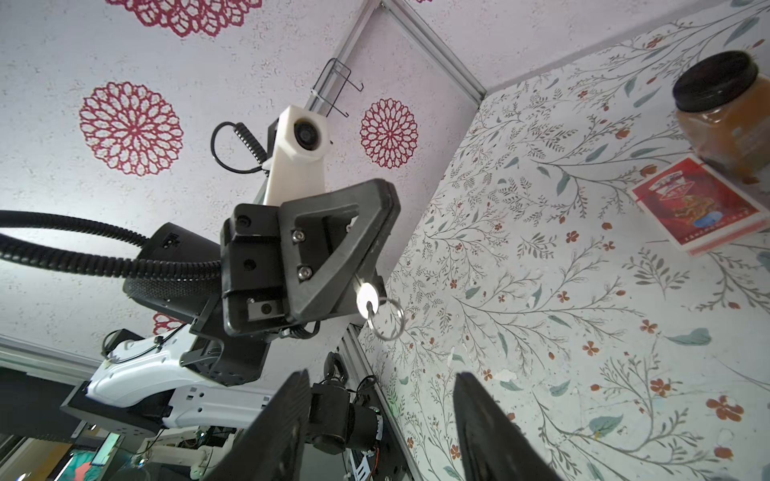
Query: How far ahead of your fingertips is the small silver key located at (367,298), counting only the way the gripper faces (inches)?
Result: 2.2
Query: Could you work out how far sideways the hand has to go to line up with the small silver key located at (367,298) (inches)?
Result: left by 0.3
